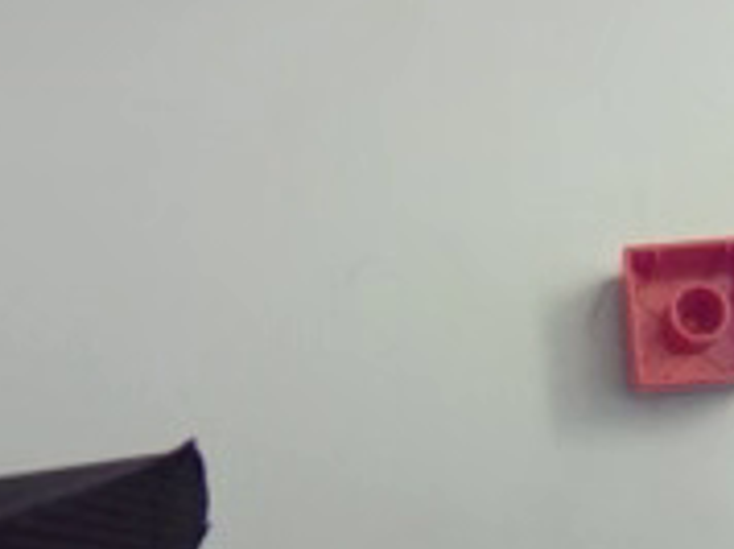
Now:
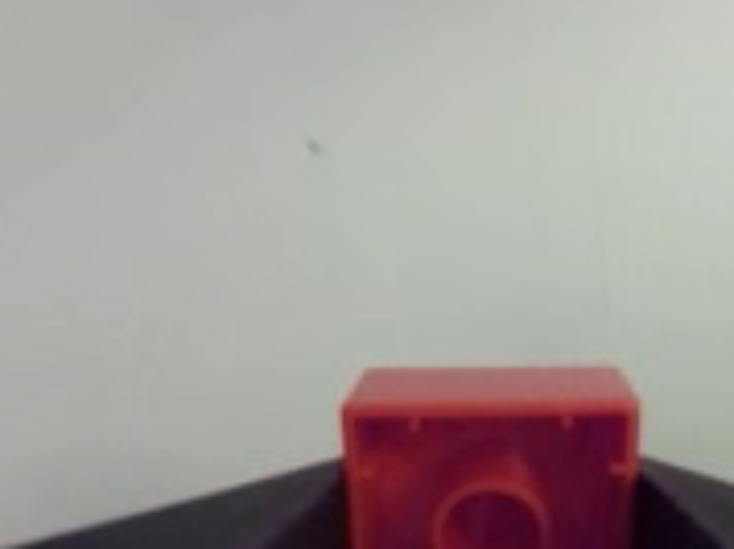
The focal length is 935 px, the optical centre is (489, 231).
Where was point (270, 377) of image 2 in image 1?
[367, 161]
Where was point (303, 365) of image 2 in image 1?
[399, 149]
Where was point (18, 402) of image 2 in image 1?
[116, 199]
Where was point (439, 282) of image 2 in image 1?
[527, 76]
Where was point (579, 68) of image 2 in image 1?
out of view
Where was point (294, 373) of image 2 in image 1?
[391, 156]
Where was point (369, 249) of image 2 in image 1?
[464, 50]
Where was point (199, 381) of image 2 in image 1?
[299, 168]
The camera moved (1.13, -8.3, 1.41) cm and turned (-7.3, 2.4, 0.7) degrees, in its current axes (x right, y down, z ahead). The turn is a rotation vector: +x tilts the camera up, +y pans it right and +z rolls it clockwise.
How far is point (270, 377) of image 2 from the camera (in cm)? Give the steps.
Same point in image 1: (367, 161)
Lens distortion: small
With the camera's turn undone = (367, 161) rotated by (7.3, -2.4, -0.7) degrees = (323, 40)
Shift in y = 40 − 377 = -337 px
Pixels from centre = 40 − 231 = -191 px
Depth = (focal length × move down − pixels from centre × move ahead) / shift = (935 × (-8.3) − (-191) × 1.41) / (-337) = (-7760.5 − (-269.31)) / (-337) = -7491.19 / (-337) = 22.2 cm
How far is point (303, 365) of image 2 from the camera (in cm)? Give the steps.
Same point in image 1: (399, 149)
Lens distortion: small
With the camera's turn undone = (399, 149) rotated by (7.3, -2.4, -0.7) degrees = (355, 28)
Shift in y = 28 − 365 = -337 px
Pixels from centre = 28 − 231 = -203 px
Depth = (focal length × move down − pixels from centre × move ahead) / shift = (935 × (-8.3) − (-203) × 1.41) / (-337) = (-7760.5 − (-286.23)) / (-337) = -7474.27 / (-337) = 22.2 cm
